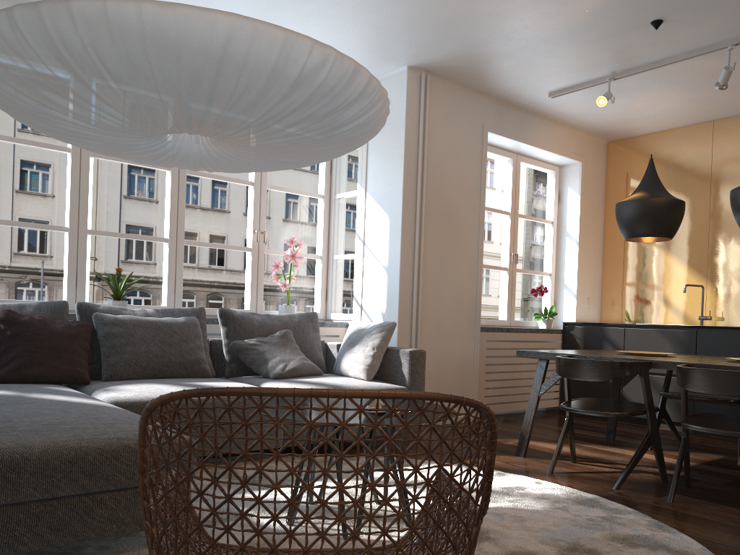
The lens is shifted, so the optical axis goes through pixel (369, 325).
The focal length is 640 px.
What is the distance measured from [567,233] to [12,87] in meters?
5.50

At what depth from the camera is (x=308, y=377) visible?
13.8 feet

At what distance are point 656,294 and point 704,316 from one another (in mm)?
581

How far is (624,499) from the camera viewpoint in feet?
10.3

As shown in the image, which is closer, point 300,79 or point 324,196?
point 300,79

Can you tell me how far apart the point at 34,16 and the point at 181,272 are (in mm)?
3175

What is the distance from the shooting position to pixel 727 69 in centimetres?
431

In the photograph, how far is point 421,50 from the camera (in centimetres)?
461

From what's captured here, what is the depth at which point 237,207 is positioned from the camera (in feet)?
175

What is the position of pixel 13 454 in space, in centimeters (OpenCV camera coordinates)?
(-106, 38, 189)

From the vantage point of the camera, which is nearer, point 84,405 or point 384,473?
point 384,473

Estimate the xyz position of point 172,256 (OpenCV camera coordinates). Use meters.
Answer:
(-1.46, -0.51, 4.74)

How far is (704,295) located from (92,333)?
519 cm

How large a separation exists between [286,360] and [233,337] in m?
0.43

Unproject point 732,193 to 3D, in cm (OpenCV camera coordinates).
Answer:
(202, -74, 355)

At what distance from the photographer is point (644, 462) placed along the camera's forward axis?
13.3ft

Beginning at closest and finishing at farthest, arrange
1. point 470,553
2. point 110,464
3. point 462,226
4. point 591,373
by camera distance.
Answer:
point 470,553
point 110,464
point 591,373
point 462,226

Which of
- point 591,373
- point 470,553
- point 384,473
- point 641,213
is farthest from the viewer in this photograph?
point 641,213

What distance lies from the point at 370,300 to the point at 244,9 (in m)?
2.27

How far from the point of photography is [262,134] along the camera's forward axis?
2.16m

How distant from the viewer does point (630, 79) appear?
500cm

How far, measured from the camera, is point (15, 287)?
2030 inches

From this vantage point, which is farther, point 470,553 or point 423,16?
point 423,16
